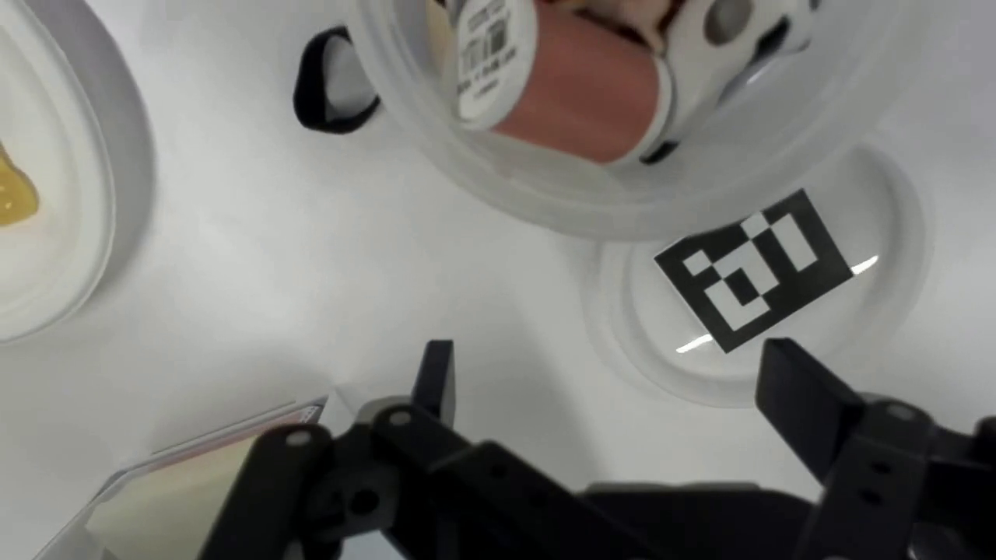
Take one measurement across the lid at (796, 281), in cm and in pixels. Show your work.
Real span ≈ 12.8 cm
Opposite edges: (604, 358), (930, 229)
Span in the image = √((930 − 604)² + (358 − 229)²) = 351 px
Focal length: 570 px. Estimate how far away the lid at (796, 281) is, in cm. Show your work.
Depth = focal length × real span / span in the image = 570 × 12.8 / 351 = 20.8 cm
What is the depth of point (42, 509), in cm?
27.1
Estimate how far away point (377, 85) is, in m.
0.11
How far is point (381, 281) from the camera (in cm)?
21.9
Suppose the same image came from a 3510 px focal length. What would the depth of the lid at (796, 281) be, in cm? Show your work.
Depth = focal length × real span / span in the image = 3510 × 12.8 / 351 = 128.0 cm
